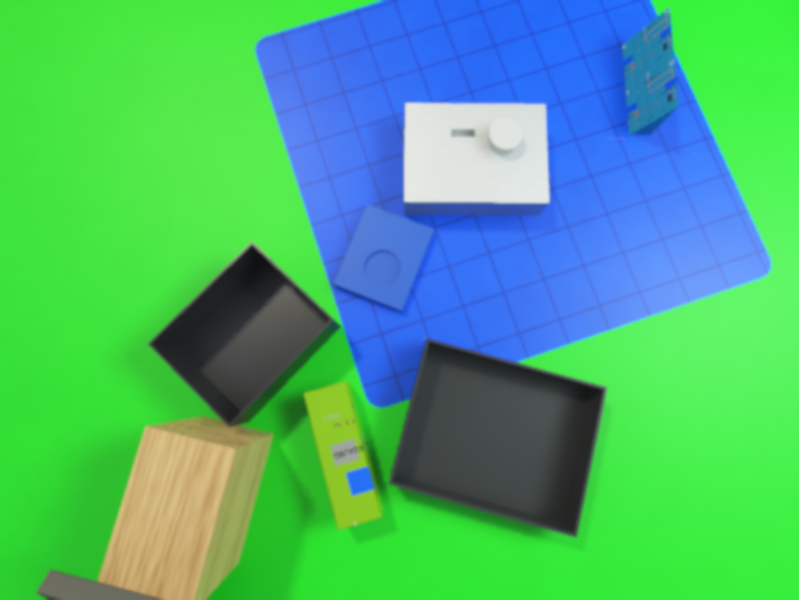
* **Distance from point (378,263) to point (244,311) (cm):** 13.1
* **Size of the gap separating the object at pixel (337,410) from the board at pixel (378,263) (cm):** 7.5
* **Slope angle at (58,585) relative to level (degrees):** 32
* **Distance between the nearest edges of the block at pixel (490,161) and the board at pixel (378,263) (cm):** 0.5
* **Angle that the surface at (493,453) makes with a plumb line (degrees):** 90
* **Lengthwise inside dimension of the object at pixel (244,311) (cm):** 11.4
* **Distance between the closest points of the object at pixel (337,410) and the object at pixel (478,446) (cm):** 1.3
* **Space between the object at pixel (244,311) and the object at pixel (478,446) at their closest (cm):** 7.7
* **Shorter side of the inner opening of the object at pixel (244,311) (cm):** 9.2
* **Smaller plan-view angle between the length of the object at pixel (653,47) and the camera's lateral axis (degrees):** 90
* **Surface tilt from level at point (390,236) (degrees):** 0
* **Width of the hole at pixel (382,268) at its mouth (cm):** 3.4
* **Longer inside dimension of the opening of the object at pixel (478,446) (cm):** 15.0
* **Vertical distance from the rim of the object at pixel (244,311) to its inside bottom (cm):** 5.2
